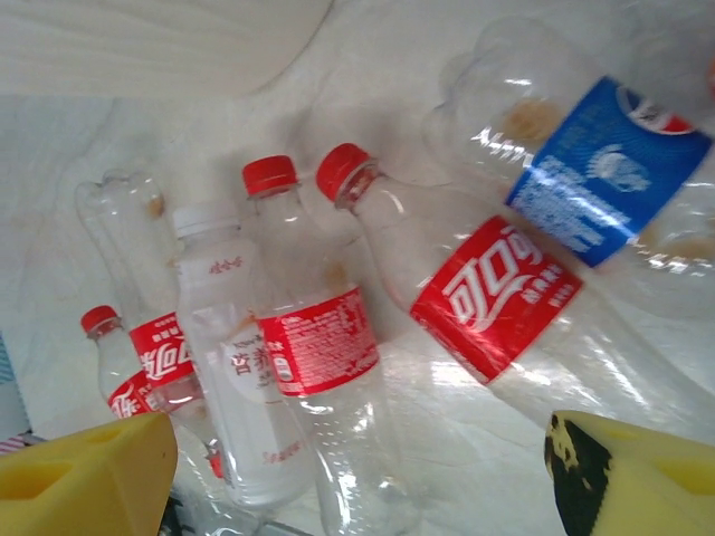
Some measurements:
Can you estimate how long the white cap at pixel (209,214) is? Tell me briefly.
Answer:
40 mm or so.
How wide does the hand have to open to take the white cap at pixel (209,214)? Tell me briefly.
Answer:
18 mm wide.
Please work out how wide the blue label at pixel (621,155) is. Tell me briefly.
Answer:
40 mm wide.
Can I get the width of the red label at pixel (497,293)? Tell me briefly.
Answer:
54 mm or so.
From where this photo was taken, how far away is the white cap at pixel (209,214)? Tell me briefly.
Answer:
275 mm.
What distance is the red label at pixel (497,293) from the camera at? Tell me briefly.
Answer:
The red label at pixel (497,293) sits about 168 mm away.
